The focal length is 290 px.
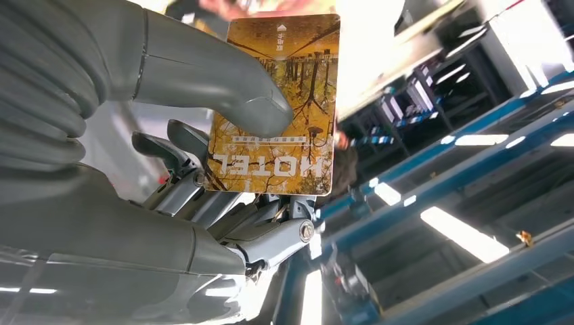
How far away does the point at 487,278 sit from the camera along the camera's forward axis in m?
1.855

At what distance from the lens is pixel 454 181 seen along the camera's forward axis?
3.626 metres

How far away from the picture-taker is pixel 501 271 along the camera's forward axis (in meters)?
1.840

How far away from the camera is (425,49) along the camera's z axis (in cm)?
257.3

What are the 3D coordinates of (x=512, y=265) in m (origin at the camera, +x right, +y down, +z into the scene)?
(1.436, 0.626, 1.828)

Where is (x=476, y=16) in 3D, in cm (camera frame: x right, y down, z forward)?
(160.9, -126.9, 244.3)

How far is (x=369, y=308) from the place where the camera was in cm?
185.4

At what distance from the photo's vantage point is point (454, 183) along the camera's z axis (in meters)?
3.635

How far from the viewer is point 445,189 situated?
3.660 metres

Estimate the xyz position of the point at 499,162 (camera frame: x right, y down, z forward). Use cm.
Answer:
(261.1, -5.2, 353.9)

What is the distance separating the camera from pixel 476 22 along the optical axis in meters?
2.468

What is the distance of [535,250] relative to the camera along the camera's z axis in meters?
1.805
